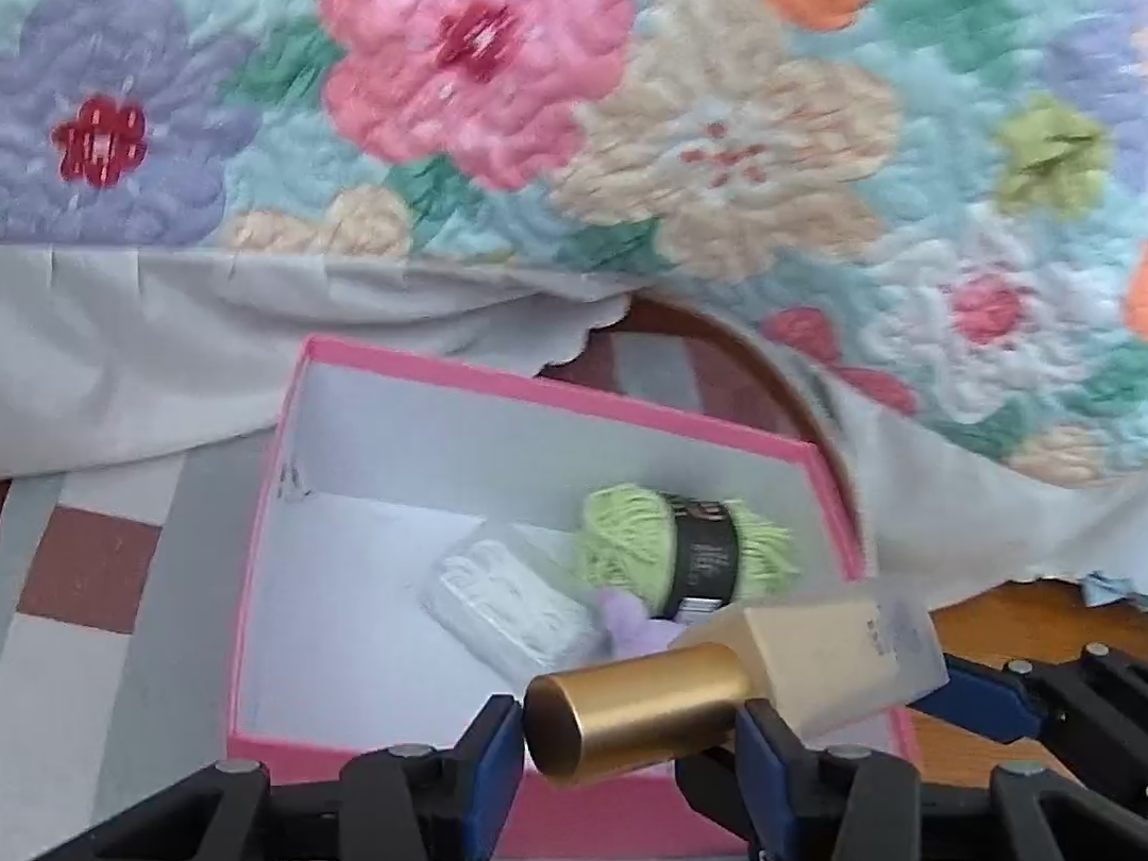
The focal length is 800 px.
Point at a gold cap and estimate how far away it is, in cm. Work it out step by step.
Position in the image: (618, 718)
Endpoints: (629, 659), (650, 763)
Size in the image = √((650 - 629)² + (763 - 659)²) = 106 px
True size ≈ 2.0 cm
Distance from the camera = focal length · true size / size in the image = 800 · 2.0 / 106 = 15.1 cm
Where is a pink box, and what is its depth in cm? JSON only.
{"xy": [393, 453], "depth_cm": 40.7}
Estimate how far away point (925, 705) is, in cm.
20.2
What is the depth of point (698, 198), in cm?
36.5
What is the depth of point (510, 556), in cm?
41.5
